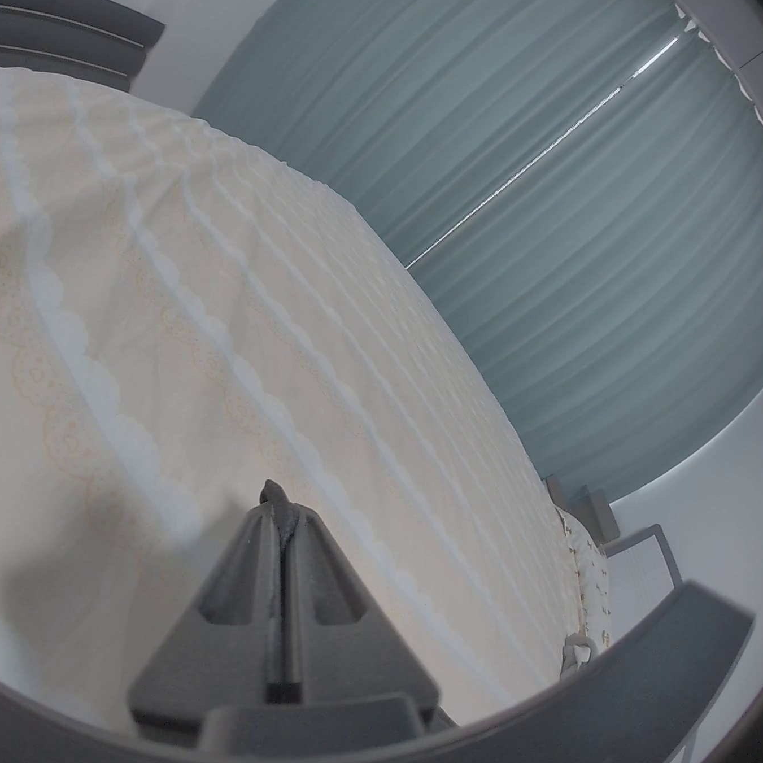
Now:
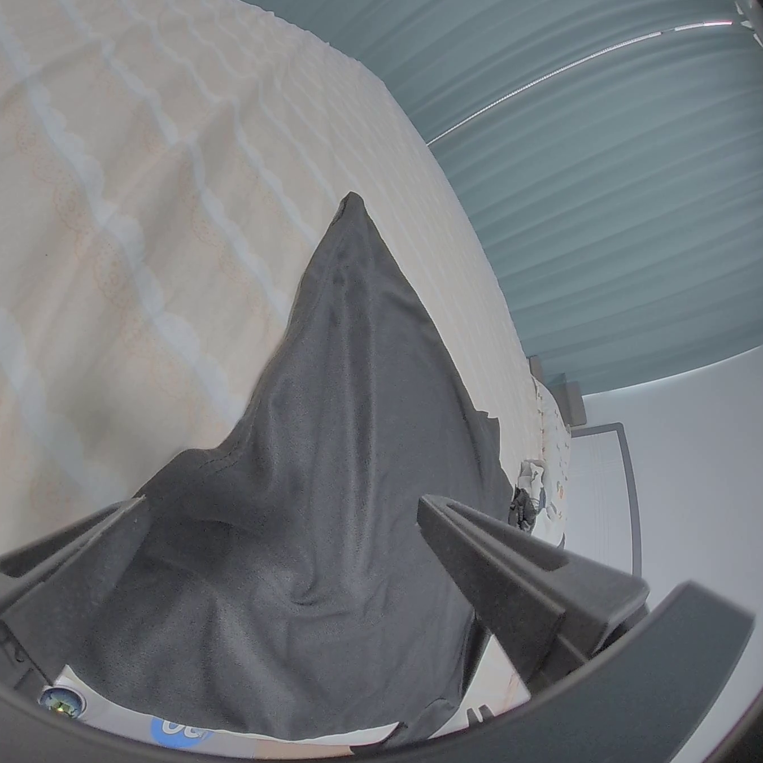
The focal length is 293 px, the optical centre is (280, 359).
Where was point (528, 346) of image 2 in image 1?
[544, 466]
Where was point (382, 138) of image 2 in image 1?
[356, 277]
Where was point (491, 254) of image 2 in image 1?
[492, 376]
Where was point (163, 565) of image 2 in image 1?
out of view
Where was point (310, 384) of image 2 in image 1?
out of view
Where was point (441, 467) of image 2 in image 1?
out of view
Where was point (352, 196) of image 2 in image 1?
[243, 525]
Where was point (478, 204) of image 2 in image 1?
[471, 323]
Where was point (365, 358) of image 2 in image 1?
out of view
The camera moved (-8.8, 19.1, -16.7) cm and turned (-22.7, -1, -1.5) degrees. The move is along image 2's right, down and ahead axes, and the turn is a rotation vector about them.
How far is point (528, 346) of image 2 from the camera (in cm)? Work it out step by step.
Same point in image 1: (544, 466)
Lens distortion: too large to triangulate
Depth ≈ 143.3 cm
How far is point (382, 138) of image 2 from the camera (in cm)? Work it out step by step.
Same point in image 1: (356, 277)
Lens distortion: too large to triangulate
Depth ≈ 49.8 cm
